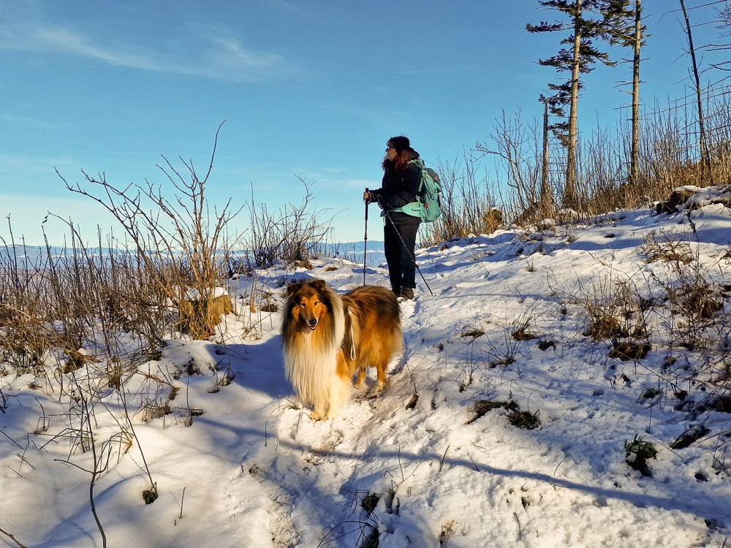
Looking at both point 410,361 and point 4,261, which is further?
point 4,261

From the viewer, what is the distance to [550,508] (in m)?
1.96

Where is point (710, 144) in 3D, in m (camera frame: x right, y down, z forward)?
(3.57, -1.34, 4.39)

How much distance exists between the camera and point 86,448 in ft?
9.08

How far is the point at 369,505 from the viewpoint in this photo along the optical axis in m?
2.30

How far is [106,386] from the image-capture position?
12.2ft

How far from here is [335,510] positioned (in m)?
2.40

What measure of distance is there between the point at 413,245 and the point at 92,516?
16.1ft

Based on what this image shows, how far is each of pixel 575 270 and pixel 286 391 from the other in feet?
11.7

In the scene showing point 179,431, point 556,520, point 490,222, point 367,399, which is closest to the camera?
point 556,520

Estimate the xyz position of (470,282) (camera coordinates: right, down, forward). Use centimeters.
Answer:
(155, 12, 628)

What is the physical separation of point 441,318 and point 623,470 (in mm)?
2937

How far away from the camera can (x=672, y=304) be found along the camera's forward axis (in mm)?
3404

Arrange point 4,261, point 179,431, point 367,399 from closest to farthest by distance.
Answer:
point 179,431 → point 367,399 → point 4,261

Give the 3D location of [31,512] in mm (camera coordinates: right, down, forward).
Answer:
(-1785, 1274, 2268)

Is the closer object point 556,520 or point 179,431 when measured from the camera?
point 556,520

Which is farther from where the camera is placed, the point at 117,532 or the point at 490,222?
the point at 490,222

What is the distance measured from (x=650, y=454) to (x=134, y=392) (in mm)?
3687

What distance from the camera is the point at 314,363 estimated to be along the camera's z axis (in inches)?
136

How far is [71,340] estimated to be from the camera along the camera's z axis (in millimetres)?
4270

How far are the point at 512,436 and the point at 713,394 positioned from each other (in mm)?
1057

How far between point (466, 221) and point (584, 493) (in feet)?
33.3

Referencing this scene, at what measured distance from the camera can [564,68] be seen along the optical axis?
1612cm
